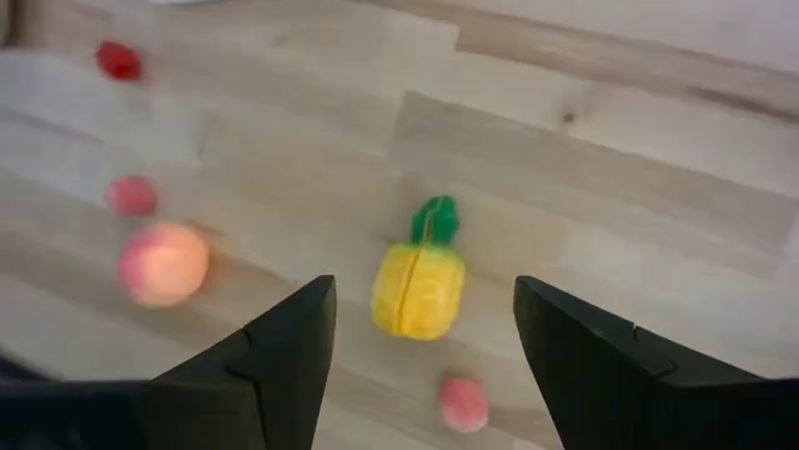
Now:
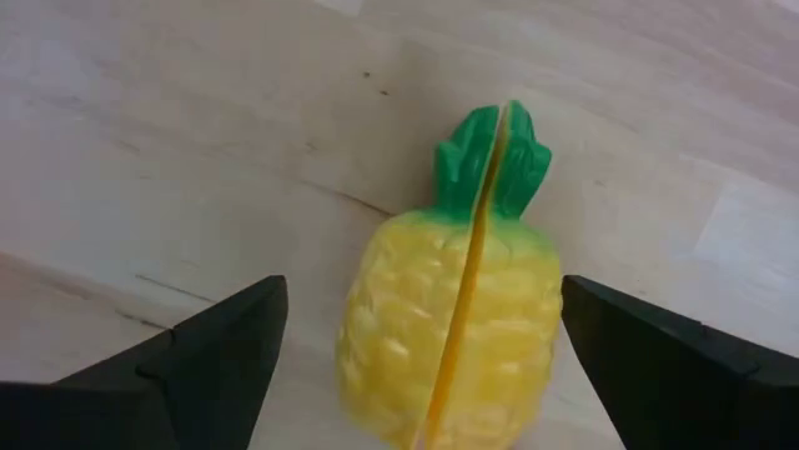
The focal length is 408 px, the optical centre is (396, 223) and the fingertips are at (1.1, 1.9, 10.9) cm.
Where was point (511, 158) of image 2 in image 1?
[438, 220]
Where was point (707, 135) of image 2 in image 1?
[558, 203]
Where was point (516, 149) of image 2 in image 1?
[440, 216]
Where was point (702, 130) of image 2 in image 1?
[555, 201]
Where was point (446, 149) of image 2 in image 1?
[413, 215]
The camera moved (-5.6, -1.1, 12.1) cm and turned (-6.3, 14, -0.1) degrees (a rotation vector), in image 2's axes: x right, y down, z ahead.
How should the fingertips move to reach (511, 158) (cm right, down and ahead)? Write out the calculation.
Match in image 1: (438, 220)
Lens distortion: small
With the camera's turn undone = (438, 220) rotated by (6.3, -14, 0.1) degrees = (338, 175)
Shift in x = 338 - 511 = -173 px
Pixels from centre = 338 - 396 = -58 px
Depth = (focal length * move right - pixels from centre * move ahead) / shift = (408 * (-5.6) - (-58) * 12.1) / (-173) = (-2284.8 - (-701.8)) / (-173) = -1583 / (-173) = 9.2 cm
Right of the camera = (x - centre x) * depth / focal length = (511 - 396) * 9.2 / 408 = 2.6 cm
Down from the camera = (y - centre y) * depth / focal length = (158 - 223) * 9.2 / 408 = -1.5 cm
Offset = (right, down, depth) - fingertips = (2.6, -1.5, 9.2) - (1.1, 1.9, 10.9) = (1.5, -3.4, -1.7) cm
Would closing now pinch that exact spot? no
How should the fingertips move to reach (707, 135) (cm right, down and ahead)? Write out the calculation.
Match in image 1: (558, 203)
Lens distortion: small
With the camera's turn undone = (558, 203) rotated by (6.3, -14, 0.1) degrees = (452, 160)
Shift in x = 452 - 707 = -255 px
Pixels from centre = 452 - 396 = 56 px
Depth = (focal length * move right - pixels from centre * move ahead) / shift = (408 * (-5.6) - 56 * 12.1) / (-255) = (-2284.8 - 677.6) / (-255) = -2962.4 / (-255) = 11.6 cm
Right of the camera ≈ 9.0 cm
Down from the camera ≈ -2.5 cm
Offset = (right, down, depth) - fingertips = (9.0, -2.5, 11.6) - (1.1, 1.9, 10.9) = (7.9, -4.4, 0.7) cm
Would closing now pinch that exact spot? no
